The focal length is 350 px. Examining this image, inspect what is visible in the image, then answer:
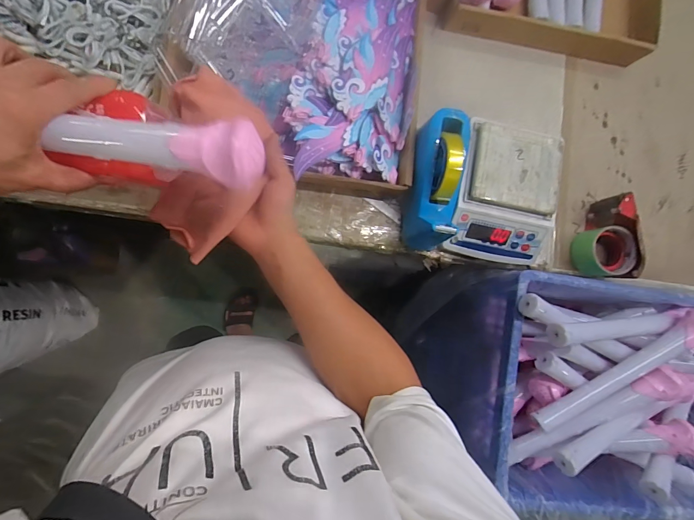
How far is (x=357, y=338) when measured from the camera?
1.114 feet

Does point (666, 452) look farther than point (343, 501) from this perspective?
Yes

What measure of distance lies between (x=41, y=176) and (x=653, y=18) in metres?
0.970

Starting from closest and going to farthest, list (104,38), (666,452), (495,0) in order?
(104,38), (666,452), (495,0)

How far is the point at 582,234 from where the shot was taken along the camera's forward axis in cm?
63.9

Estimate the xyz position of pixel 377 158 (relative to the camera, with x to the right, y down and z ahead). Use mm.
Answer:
(47, -156, 535)

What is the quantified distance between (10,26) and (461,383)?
88.6cm

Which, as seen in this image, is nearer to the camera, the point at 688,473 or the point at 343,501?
the point at 343,501

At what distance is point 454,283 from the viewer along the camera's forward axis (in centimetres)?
67.4

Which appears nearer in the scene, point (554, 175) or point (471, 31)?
point (554, 175)

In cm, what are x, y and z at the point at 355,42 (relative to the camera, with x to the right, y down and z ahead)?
(1.3, -33.0, 53.0)

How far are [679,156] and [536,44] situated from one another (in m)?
0.375

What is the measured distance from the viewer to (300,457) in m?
0.239

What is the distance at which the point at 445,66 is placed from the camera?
66.3cm

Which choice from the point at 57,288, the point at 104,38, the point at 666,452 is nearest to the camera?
the point at 104,38

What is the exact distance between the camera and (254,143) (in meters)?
0.267

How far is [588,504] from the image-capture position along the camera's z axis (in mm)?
540

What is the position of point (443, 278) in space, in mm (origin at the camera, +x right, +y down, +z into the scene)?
(194, 37, 699)

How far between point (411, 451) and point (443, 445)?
26 millimetres

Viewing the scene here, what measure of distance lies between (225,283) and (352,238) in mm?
761

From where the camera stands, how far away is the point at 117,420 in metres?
0.299

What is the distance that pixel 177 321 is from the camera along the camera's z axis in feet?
3.947

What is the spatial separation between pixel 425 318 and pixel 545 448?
29.2 centimetres
